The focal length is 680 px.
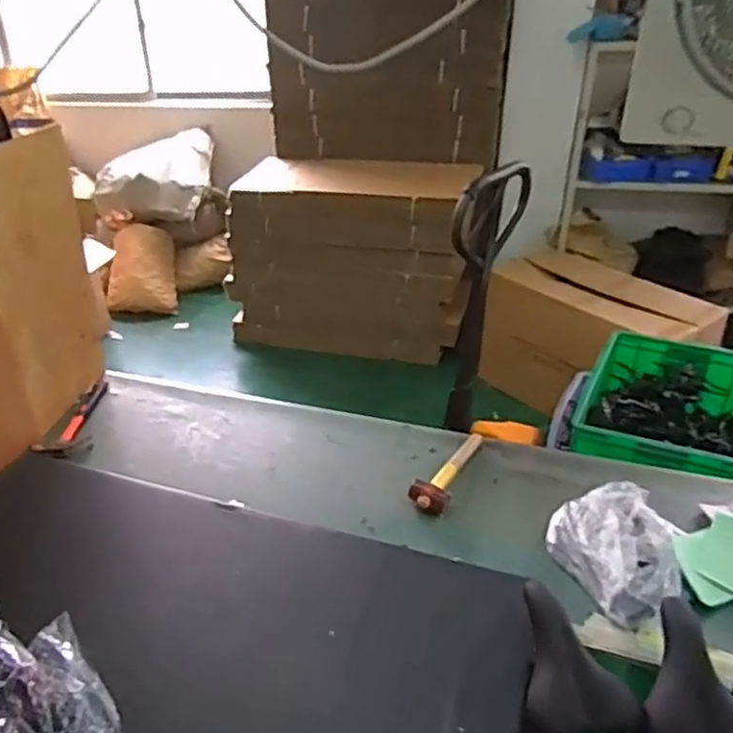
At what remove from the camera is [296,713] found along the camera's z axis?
1.035 meters

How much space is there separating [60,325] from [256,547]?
785mm

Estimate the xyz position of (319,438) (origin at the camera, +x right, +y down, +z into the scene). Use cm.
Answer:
(-11.7, 17.4, 161.2)

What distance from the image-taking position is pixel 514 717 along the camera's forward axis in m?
1.022

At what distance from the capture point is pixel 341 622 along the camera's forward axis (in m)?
1.152

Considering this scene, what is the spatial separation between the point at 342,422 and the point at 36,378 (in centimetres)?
73.9

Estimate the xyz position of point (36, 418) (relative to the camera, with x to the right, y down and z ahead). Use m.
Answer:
(-0.798, 0.125, 1.558)

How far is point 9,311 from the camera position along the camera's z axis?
143.9 cm

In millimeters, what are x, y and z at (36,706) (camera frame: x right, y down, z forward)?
(-497, 512, 939)

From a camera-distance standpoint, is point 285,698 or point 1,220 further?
point 1,220

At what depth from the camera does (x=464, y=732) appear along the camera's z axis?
0.992m

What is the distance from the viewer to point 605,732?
1.012 metres

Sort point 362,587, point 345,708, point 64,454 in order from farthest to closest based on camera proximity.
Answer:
1. point 64,454
2. point 362,587
3. point 345,708

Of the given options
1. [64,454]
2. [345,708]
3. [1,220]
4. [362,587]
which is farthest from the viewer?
[64,454]

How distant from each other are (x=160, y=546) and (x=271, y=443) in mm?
397

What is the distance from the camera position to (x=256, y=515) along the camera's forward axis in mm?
1297

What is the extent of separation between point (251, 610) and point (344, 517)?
0.303 metres

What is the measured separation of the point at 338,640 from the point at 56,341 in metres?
1.002

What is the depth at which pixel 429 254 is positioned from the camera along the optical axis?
287.2 centimetres

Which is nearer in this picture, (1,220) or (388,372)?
(1,220)

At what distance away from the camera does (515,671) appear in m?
1.073

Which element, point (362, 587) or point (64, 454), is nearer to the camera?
point (362, 587)

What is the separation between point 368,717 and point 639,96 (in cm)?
89.7
